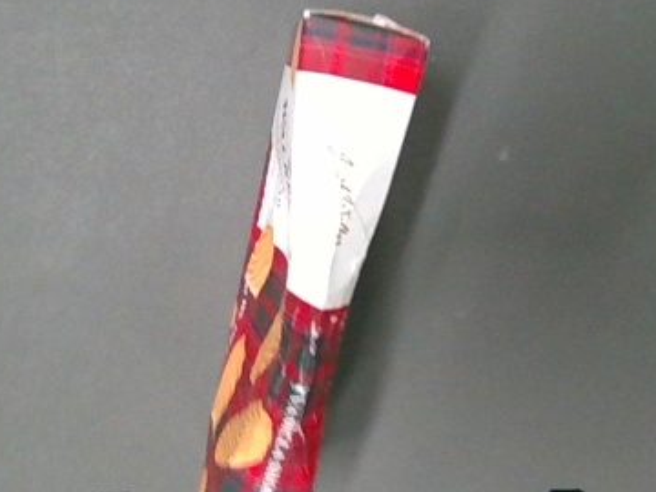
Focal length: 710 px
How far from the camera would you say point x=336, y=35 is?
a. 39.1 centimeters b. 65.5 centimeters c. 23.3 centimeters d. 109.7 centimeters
c. 23.3 centimeters

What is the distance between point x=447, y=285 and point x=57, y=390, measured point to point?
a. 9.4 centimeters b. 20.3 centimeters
b. 20.3 centimeters

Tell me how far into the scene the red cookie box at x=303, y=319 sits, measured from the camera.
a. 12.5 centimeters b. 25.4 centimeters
b. 25.4 centimeters

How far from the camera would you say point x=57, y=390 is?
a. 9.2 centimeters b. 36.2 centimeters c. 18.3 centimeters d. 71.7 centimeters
b. 36.2 centimeters

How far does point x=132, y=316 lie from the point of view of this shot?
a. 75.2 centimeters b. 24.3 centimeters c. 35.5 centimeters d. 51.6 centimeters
c. 35.5 centimeters

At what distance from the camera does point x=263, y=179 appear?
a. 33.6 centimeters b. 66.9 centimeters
a. 33.6 centimeters

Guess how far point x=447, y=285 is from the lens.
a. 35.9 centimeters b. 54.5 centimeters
a. 35.9 centimeters

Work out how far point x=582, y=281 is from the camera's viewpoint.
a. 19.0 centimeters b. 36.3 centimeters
b. 36.3 centimeters

